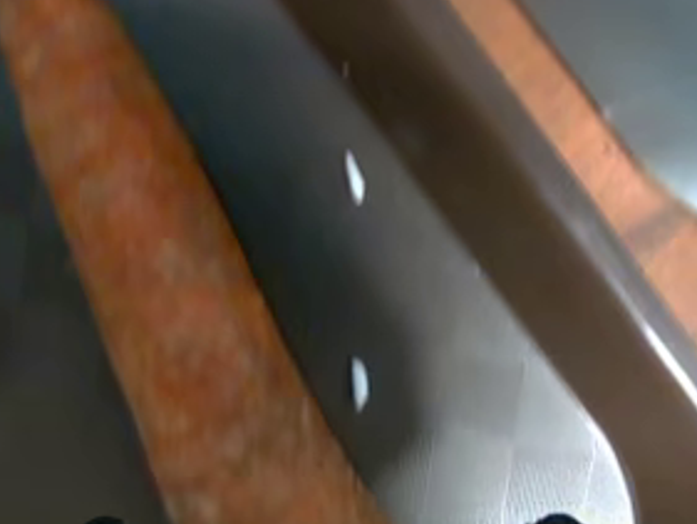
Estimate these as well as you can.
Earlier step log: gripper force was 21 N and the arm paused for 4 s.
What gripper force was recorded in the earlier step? The recorded gripper force was 21 N.
So which is further, the brown serving tray located at 566,346 or the orange carrot located at 194,346? the brown serving tray
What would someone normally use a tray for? Holding or carrying things
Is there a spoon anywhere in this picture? No, there is no spoon in view.
Depth estimate for the surface at 472,172, please. [inches] 4.4 inches
What's the depth to the surface at 261,229 (inches)? 4.6 inches
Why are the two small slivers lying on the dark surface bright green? They're white, not green.
